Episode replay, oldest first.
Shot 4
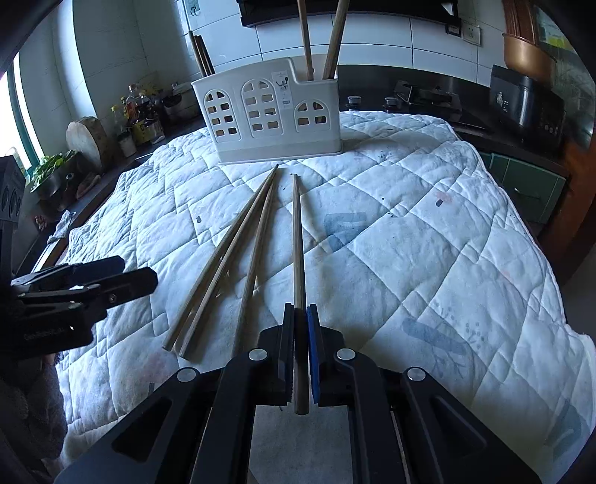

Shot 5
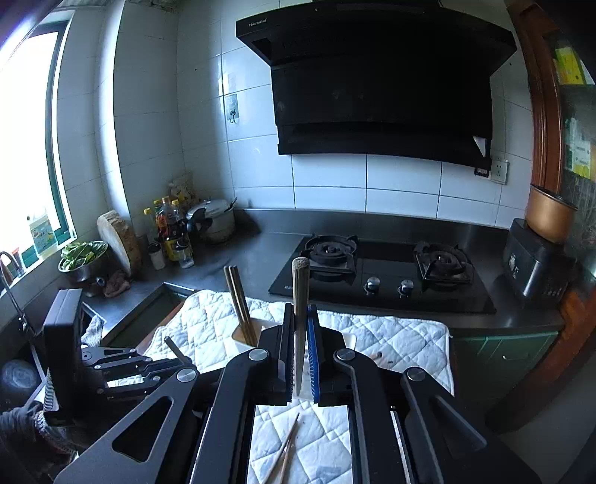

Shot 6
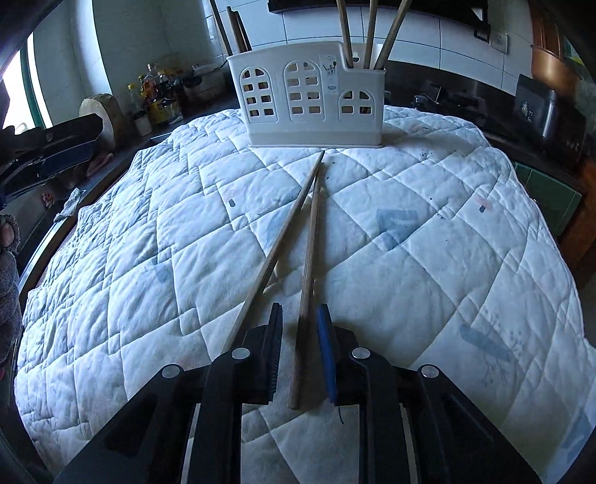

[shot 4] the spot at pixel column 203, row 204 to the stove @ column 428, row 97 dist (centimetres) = 74.0
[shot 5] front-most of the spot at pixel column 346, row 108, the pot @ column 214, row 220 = spot at pixel column 346, row 108
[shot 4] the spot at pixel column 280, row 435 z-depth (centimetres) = 9.4
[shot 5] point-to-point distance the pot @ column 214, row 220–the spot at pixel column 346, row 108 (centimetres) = 72.6
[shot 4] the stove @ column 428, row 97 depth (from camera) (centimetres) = 51.7
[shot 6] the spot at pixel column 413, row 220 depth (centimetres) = 17.3
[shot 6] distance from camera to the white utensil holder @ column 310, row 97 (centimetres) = 22.6
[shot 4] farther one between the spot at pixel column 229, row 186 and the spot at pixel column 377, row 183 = spot at pixel column 229, row 186
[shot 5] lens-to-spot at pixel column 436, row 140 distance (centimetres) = 67.0
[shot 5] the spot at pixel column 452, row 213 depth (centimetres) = 83.1
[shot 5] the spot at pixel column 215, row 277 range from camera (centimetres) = 80.3
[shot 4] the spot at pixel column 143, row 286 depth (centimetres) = 12.4
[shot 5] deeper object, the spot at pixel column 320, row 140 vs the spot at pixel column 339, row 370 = spot at pixel column 320, row 140
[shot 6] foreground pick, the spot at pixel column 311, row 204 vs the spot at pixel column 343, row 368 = spot at pixel column 343, row 368
